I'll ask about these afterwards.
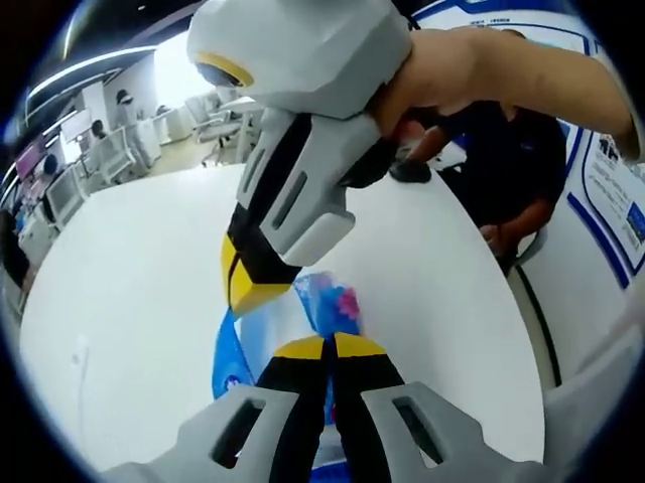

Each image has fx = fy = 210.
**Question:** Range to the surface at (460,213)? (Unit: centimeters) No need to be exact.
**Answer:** 31cm

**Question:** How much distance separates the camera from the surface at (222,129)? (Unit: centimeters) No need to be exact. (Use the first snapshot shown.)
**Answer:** 195cm

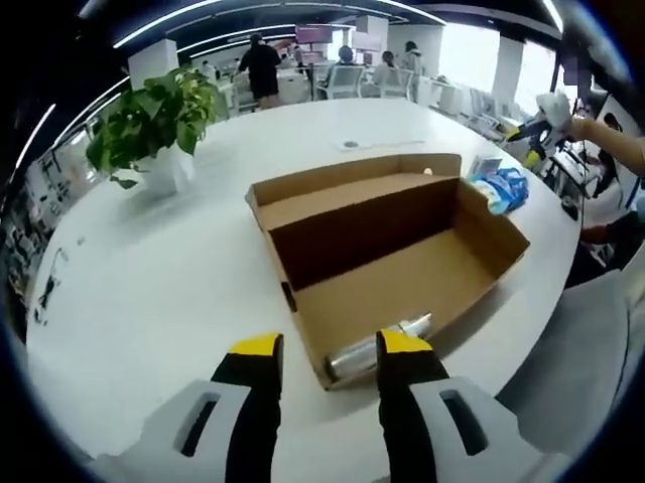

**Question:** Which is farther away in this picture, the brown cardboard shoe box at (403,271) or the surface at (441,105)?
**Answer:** the surface at (441,105)

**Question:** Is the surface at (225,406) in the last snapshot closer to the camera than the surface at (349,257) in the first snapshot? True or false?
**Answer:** true

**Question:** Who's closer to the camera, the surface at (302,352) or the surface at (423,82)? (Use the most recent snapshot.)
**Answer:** the surface at (302,352)

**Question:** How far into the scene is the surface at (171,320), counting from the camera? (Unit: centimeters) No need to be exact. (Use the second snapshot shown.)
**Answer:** 22cm

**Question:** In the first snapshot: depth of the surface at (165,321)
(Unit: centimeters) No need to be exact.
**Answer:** 16cm

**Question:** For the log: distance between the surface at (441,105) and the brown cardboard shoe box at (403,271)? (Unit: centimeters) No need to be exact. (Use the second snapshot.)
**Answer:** 499cm

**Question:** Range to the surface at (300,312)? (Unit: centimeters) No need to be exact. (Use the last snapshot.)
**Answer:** 24cm

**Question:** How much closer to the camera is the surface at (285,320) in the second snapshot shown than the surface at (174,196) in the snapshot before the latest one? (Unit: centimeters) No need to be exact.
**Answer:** 10cm

